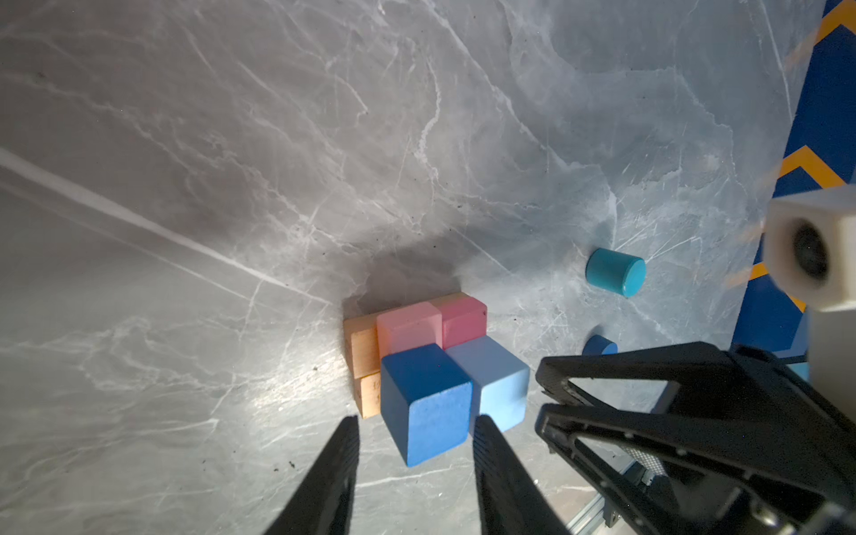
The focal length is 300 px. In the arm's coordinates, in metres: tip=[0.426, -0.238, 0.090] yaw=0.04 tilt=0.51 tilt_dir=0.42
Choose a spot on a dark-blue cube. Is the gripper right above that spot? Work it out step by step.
Dark-blue cube: at (426, 398)
Where the gripper would land: (356, 342)
Offset right in the image ≈ 0.014 m
Offset up in the image ≈ -0.004 m
Image right, in the arm's axes = (cos(yaw), sin(yaw)) = (cos(0.04), sin(0.04)) = (0.999, 0.040)
Image up, in the arm's axes = (-sin(yaw), cos(yaw)) = (-0.040, 0.999)
Move = offset right × image right + offset up × image up = 0.014 × (0.999, 0.040) + (-0.004) × (-0.040, 0.999) = (0.014, -0.003) m
Target = tip + move = (0.426, -0.238) + (0.014, -0.003) = (0.440, -0.241) m
Length of the move = √(0.014² + (-0.003)²) = 0.014 m
Lined up (within 0.02 m)? 0.014 < 0.02, so yes
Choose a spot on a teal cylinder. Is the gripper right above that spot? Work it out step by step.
Teal cylinder: at (613, 271)
Where the gripper would land: (356, 342)
Offset right in the image ≈ 0.200 m
Offset up in the image ≈ 0.005 m
Image right, in the arm's axes = (cos(yaw), sin(yaw)) = (cos(0.04), sin(0.04)) = (0.999, 0.040)
Image up, in the arm's axes = (-sin(yaw), cos(yaw)) = (-0.040, 0.999)
Move = offset right × image right + offset up × image up = 0.200 × (0.999, 0.040) + 0.005 × (-0.040, 0.999) = (0.200, 0.013) m
Target = tip + move = (0.426, -0.238) + (0.200, 0.013) = (0.626, -0.225) m
Length of the move = √(0.200² + 0.013²) = 0.200 m
Lined up (within 0.02 m)? 0.200 ≥ 0.02, so no
